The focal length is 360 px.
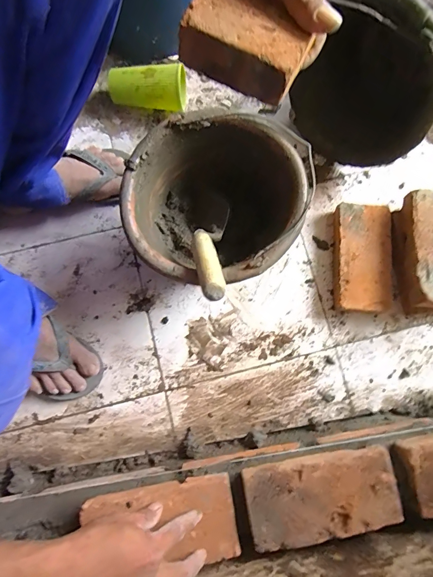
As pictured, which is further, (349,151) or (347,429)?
(349,151)

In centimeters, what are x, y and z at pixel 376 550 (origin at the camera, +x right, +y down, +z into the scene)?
(20.2, 33.1, 45.3)

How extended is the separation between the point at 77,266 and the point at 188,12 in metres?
0.470

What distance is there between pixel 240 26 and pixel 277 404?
0.523 m

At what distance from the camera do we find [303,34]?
0.272 m

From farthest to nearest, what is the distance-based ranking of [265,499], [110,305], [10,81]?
[110,305] > [265,499] > [10,81]

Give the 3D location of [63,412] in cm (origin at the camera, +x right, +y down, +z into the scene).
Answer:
(-25.3, 20.6, 59.4)

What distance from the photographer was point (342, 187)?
67.1cm

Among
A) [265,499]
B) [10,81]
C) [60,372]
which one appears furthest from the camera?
[60,372]

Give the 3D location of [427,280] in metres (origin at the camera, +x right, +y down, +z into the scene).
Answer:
(0.330, -0.013, 0.561)

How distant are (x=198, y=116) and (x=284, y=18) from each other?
0.242 metres

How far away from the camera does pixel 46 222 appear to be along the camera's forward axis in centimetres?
64.6

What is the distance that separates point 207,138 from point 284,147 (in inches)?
6.23

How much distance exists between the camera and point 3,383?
23.3 cm

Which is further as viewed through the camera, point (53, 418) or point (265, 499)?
point (53, 418)

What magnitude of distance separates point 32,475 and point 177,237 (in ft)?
1.462

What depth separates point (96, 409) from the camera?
596mm

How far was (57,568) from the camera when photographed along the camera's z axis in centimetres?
32.4

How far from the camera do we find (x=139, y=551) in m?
0.360

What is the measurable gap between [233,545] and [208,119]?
0.562 metres

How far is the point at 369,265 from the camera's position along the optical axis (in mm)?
607

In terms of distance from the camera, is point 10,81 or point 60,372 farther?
point 60,372

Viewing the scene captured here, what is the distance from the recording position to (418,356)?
62.1 cm
